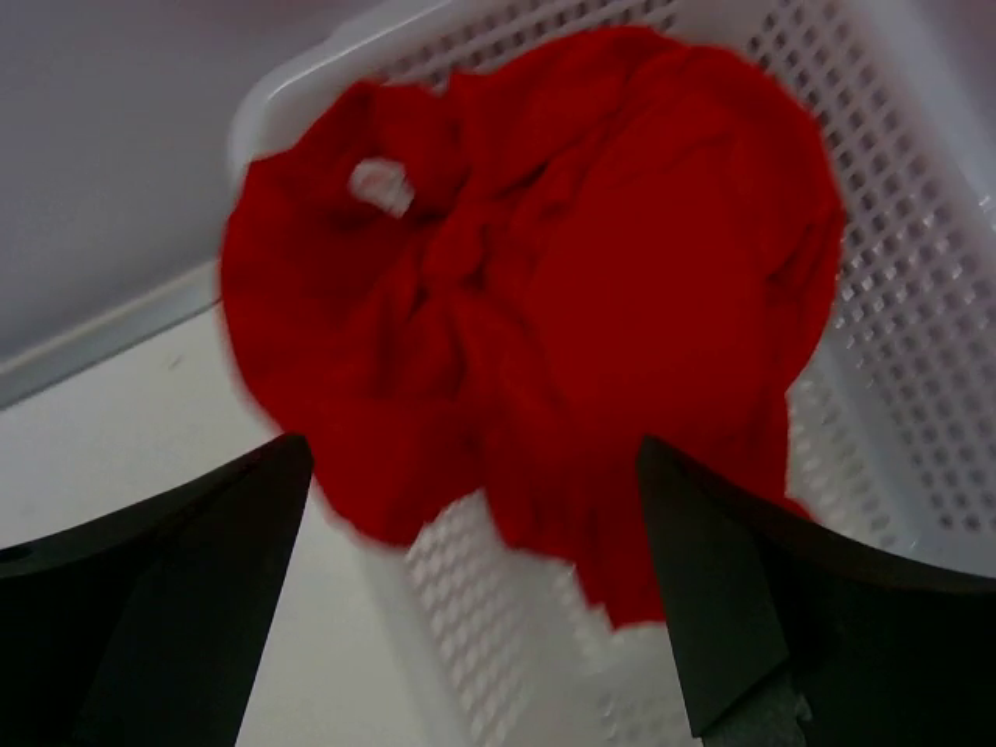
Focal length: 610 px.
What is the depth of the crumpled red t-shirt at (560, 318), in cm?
26.4
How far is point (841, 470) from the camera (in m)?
0.31
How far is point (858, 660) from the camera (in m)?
0.06
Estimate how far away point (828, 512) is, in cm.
30.5
